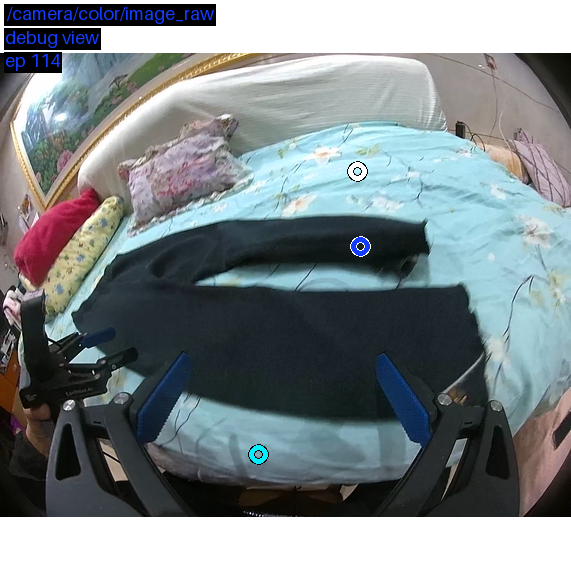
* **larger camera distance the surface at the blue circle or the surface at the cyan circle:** surface at the blue circle
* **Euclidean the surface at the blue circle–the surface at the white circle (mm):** 276
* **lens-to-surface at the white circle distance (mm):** 385
